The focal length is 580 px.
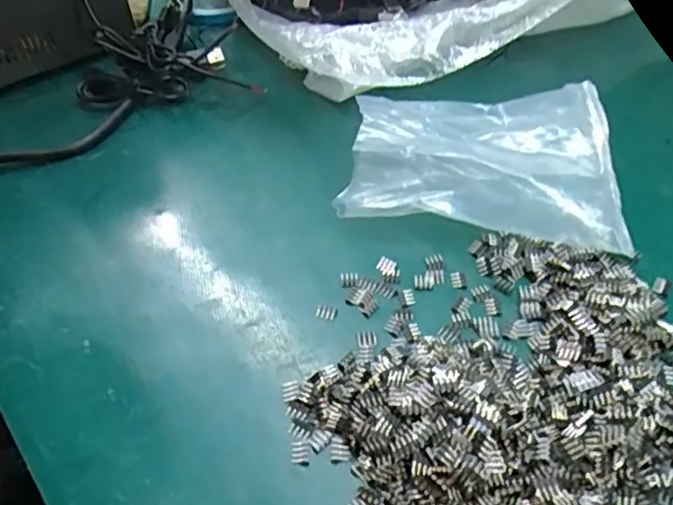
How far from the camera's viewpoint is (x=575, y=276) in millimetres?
295

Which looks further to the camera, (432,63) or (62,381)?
(432,63)

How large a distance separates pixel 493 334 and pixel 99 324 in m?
0.199

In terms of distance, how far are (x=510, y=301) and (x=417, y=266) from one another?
0.051m

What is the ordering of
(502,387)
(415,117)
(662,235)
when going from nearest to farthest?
1. (502,387)
2. (662,235)
3. (415,117)

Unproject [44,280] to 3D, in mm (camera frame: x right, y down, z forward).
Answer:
(-161, 15, 318)

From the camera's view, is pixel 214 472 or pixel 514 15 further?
pixel 514 15

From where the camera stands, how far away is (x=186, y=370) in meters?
0.277

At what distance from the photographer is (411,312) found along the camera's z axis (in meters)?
0.292

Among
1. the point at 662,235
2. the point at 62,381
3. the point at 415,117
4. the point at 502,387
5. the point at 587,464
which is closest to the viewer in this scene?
the point at 587,464

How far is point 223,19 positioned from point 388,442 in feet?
1.336

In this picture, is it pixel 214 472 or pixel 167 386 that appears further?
pixel 167 386

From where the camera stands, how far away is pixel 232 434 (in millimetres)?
256

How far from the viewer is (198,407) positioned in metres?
0.264

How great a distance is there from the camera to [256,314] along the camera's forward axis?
0.300 meters

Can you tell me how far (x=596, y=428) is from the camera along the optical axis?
0.767 ft

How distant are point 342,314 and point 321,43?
0.683 ft

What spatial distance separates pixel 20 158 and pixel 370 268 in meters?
0.243

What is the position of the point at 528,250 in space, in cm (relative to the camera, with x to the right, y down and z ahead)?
(10.4, -0.1, 31.2)

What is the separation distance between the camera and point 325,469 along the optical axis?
24.4cm

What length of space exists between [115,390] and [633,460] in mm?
226

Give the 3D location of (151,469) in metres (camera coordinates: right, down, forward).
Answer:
(-0.079, 0.092, 0.246)

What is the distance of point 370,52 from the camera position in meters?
0.401
